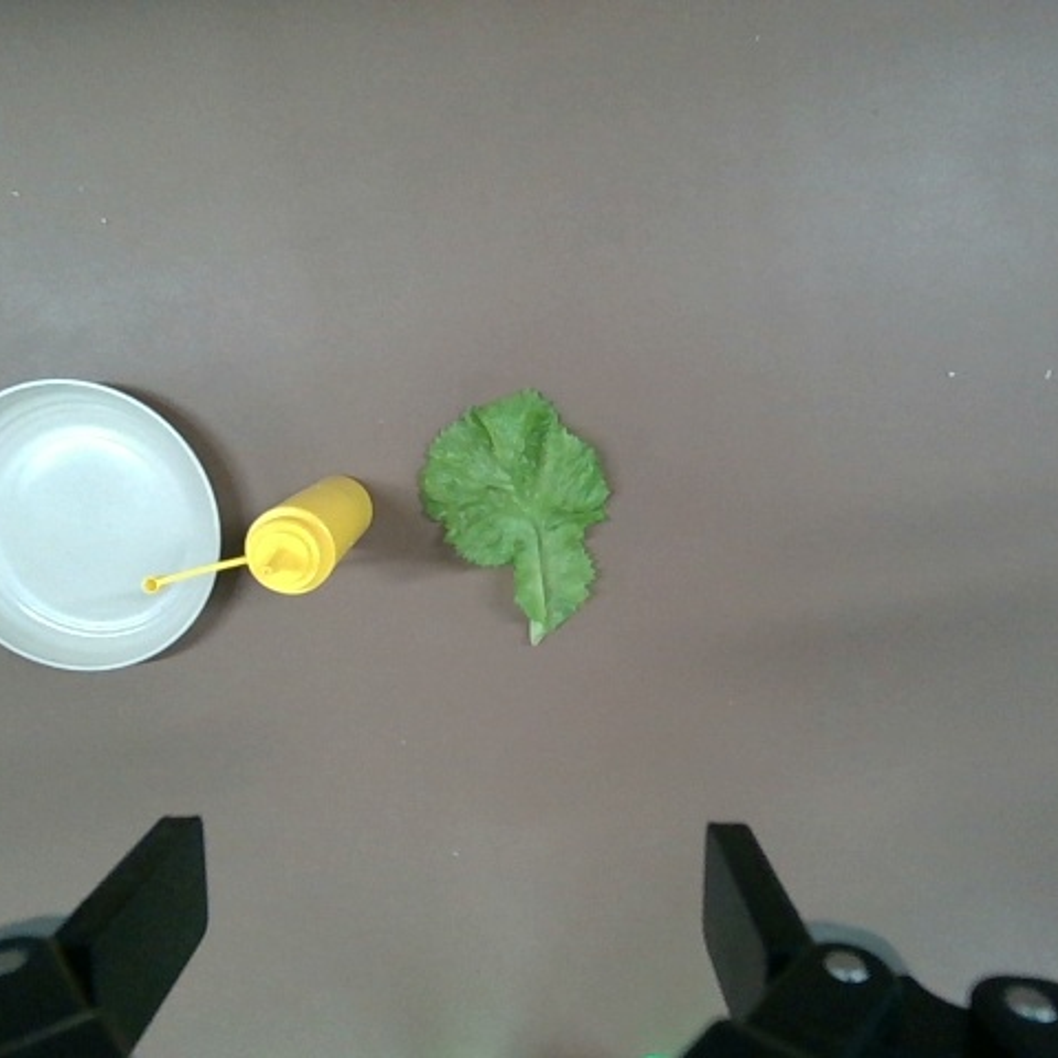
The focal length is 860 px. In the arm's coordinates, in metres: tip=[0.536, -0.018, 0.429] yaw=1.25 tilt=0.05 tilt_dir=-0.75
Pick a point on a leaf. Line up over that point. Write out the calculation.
Leaf: at (516, 490)
Spot straight below the gripper: (508, 526)
Offset right in the picture ≈ 0.006 m
Offset up in the picture ≈ 0.023 m
Picture right, in the arm's axes = (cos(yaw), sin(yaw)) = (cos(1.25), sin(1.25)) = (0.315, 0.949)
Picture up, in the arm's axes = (-sin(yaw), cos(yaw)) = (-0.949, 0.315)
Move = offset right × picture right + offset up × picture up = 0.006 × (0.315, 0.949) + 0.023 × (-0.949, 0.315) = (-0.020, 0.013) m
Goal = tip + move = (0.536, -0.018) + (-0.020, 0.013) = (0.516, -0.005) m
Length of the move = √((-0.020)² + 0.013²) = 0.024 m
Lined up already (within 0.02 m)? 0.024 ≥ 0.02, so no
